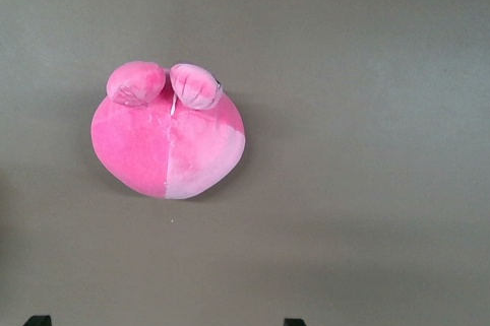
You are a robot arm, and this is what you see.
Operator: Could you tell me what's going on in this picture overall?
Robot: A soft, rounded pink plush item lies on a plain grey surface. It has two small stuffed lobes at one end and a seam down the middle, with one side a paler pink. Two small dark tips, likely part of the gripper, peek in at the bottom edge.
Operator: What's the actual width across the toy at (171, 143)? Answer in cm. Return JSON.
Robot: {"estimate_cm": 18.6}
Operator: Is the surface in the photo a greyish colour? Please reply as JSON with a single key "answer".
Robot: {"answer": "yes"}
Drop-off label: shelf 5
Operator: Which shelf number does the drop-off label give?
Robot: The drop-off label gives shelf 5.
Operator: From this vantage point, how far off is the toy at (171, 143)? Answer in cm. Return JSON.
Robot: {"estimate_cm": 41.7}
